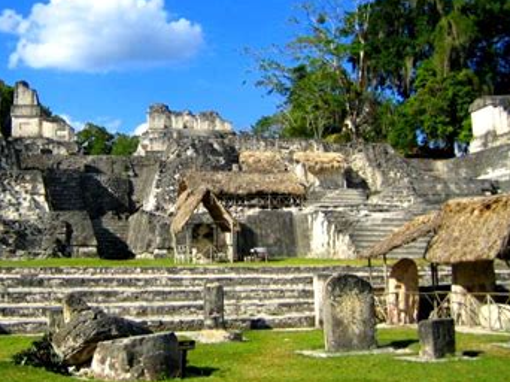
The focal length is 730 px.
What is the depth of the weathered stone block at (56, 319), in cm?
1063.3
